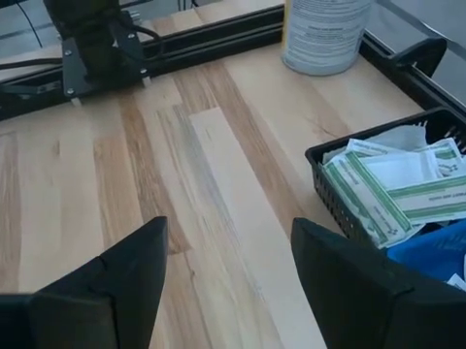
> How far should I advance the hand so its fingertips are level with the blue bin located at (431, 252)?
4 in
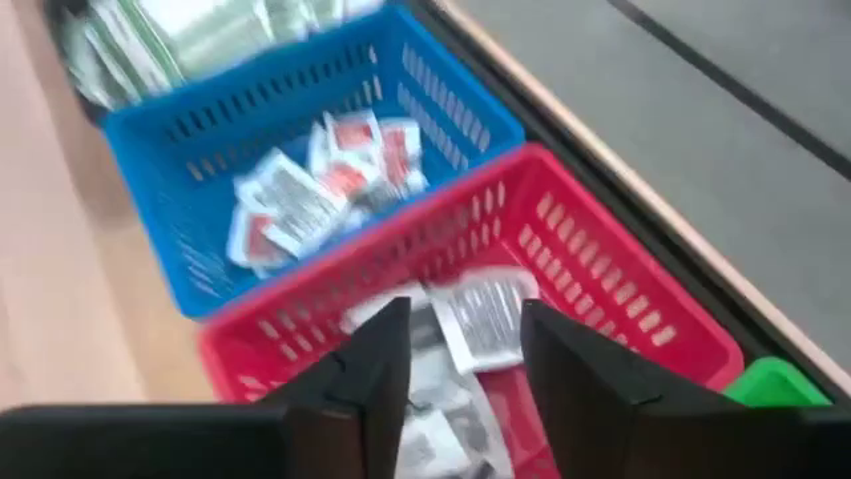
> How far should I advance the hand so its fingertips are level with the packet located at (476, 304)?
3 in
